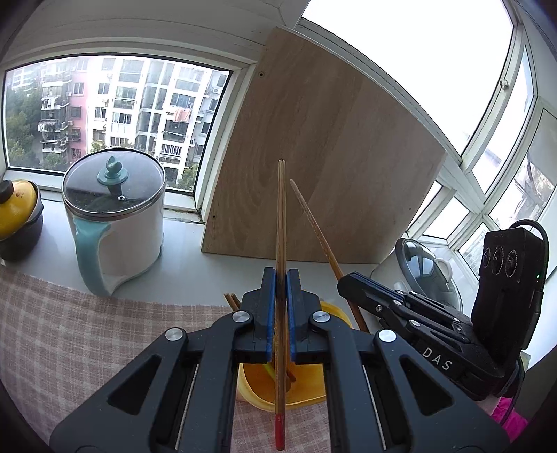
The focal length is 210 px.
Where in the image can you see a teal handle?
[88, 250]

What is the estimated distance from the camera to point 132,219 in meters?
0.215

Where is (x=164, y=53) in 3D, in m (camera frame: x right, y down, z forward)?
(-0.186, -0.269, 0.231)

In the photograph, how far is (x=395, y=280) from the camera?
38.9cm

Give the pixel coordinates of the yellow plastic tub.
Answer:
(334, 308)

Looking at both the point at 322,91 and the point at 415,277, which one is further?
the point at 415,277

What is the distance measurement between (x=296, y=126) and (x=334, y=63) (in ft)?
0.410

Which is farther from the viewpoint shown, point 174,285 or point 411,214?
point 411,214

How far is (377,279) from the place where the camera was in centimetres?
46.2

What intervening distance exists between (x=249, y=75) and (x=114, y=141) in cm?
30.8

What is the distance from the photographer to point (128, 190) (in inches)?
8.88

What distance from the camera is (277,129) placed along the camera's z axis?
0.305 meters

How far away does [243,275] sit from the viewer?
0.397 m

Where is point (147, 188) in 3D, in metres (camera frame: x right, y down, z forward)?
(-0.175, -0.042, 0.244)

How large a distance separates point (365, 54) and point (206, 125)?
373mm

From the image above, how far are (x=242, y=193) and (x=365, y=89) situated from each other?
0.281 meters

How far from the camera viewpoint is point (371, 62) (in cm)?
33.6

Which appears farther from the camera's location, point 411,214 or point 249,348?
point 411,214

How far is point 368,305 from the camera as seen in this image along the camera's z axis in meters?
0.136
